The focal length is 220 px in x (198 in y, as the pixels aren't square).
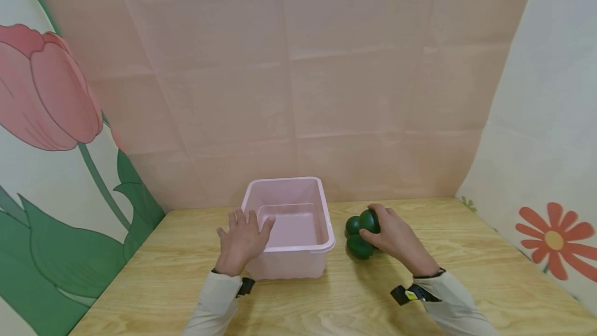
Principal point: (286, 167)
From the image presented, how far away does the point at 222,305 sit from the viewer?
1.090ft

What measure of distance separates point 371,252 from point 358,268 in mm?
53

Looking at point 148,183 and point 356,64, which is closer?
point 356,64

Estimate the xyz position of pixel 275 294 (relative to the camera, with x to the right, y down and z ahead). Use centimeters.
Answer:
(-2.5, 31.0, 48.6)

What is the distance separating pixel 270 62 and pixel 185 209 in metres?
0.62

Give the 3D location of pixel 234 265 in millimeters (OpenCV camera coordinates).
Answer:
(-87, 182, 370)

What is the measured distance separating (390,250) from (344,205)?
0.39 m

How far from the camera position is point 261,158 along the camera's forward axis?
26.67 inches

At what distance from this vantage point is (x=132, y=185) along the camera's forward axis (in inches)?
25.29

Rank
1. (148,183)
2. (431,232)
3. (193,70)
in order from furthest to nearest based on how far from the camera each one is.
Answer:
(148,183) > (431,232) > (193,70)

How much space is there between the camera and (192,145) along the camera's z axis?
0.65m

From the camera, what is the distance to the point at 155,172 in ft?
2.32

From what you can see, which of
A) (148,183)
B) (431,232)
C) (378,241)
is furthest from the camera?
(148,183)

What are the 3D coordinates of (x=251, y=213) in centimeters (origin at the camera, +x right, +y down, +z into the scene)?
(-8.4, 12.1, 52.5)

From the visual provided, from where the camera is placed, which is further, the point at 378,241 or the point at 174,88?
the point at 174,88

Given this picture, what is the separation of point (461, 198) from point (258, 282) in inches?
27.78

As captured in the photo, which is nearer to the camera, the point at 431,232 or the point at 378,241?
the point at 378,241

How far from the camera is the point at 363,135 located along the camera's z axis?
0.64 meters

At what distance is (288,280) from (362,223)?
8.89 inches

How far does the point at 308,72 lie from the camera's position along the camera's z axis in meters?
0.54

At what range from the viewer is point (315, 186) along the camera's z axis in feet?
2.20

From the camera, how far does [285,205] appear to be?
0.70m

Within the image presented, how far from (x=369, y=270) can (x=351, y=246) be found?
0.07 m
